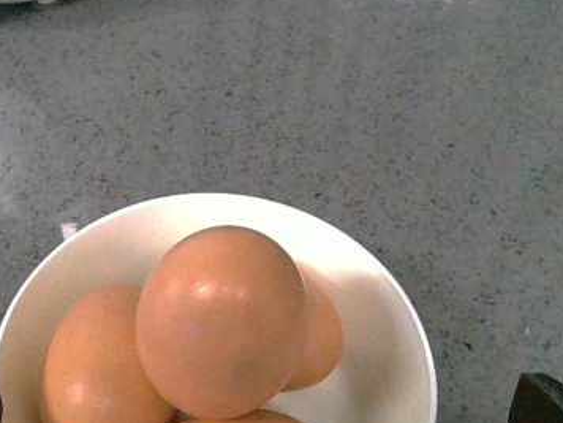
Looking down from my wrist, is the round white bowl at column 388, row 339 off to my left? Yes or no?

no

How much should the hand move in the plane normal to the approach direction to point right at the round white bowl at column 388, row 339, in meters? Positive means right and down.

[0.048, 0.042]

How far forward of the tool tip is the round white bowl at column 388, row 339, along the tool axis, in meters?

0.067

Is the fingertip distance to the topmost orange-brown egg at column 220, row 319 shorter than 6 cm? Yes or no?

yes

